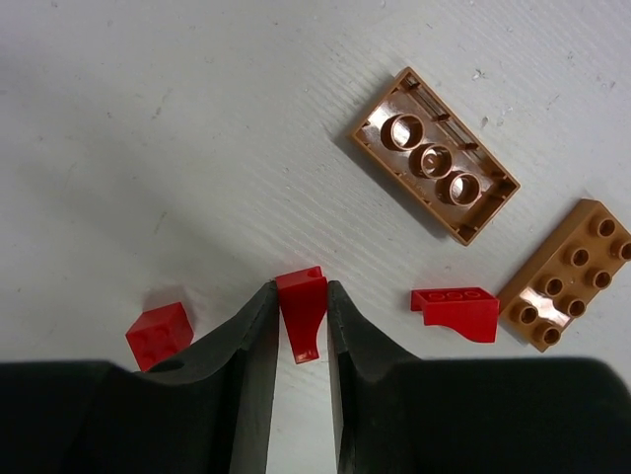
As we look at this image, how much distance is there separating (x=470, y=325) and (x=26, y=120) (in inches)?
7.12

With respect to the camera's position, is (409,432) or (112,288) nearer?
(409,432)

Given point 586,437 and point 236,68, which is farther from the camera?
point 236,68

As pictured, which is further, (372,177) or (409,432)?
(372,177)

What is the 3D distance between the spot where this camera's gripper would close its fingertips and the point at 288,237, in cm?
2.2

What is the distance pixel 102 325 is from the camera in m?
0.151

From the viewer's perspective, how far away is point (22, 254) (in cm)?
14.1

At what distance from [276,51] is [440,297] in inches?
4.49

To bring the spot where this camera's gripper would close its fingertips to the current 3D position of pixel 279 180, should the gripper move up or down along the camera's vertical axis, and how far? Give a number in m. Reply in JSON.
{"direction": "up", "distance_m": 0.042}

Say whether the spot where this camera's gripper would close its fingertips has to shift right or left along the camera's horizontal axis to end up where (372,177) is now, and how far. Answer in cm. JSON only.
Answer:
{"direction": "right", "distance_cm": 2.7}

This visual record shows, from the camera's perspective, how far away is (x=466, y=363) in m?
0.034

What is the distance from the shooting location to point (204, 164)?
144 mm

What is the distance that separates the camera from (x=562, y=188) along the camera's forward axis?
0.545 feet

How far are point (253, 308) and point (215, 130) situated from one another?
68mm

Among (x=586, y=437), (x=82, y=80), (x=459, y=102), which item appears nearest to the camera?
(x=586, y=437)

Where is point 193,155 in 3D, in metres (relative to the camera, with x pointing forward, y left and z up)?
(0.142, 0.045, 0.031)

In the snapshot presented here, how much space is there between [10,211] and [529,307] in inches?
8.02

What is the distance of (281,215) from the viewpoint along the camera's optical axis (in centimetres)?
15.2

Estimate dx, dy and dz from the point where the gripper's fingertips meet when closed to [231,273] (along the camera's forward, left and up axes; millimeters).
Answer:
(5, 29, 6)

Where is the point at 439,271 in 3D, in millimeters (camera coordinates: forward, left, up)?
(167, -52, -13)

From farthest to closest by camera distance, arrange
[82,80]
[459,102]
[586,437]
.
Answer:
[459,102] > [82,80] > [586,437]

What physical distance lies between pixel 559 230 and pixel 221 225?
0.143m

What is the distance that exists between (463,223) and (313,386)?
0.094 meters

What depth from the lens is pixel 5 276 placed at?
142mm

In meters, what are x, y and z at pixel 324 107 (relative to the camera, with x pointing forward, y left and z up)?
(0.145, -0.003, 0.049)

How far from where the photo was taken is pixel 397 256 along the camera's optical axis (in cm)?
16.2

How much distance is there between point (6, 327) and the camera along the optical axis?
0.146m
